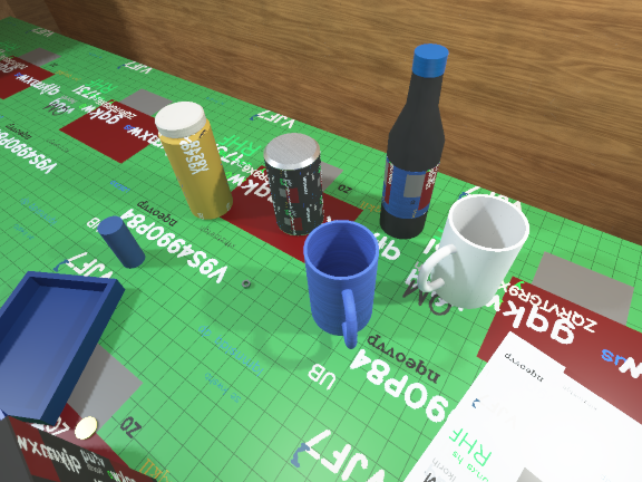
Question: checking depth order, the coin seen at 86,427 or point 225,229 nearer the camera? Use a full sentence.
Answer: In the comparison between the coin seen at 86,427 and point 225,229, the closer to the camera is the coin seen at 86,427.

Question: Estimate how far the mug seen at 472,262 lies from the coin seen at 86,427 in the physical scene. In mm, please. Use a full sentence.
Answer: The direct distance between the coin seen at 86,427 and the mug seen at 472,262 works out to 408 millimetres.

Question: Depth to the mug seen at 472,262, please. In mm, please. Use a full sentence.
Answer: The camera depth at the mug seen at 472,262 is 381 millimetres.

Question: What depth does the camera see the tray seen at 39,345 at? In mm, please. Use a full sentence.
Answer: The tray seen at 39,345 lies at roughly 433 millimetres from the camera.

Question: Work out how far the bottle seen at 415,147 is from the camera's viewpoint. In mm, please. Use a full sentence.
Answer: The distance from the camera to the bottle seen at 415,147 comes out to 399 millimetres.

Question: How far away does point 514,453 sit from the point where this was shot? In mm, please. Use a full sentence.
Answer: The camera is separated from point 514,453 by 351 millimetres.

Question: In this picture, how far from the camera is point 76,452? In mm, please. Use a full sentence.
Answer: The estimated depth of point 76,452 from the camera is 236 millimetres.

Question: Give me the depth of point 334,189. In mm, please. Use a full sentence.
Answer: From the look of it, point 334,189 is 575 millimetres from the camera.

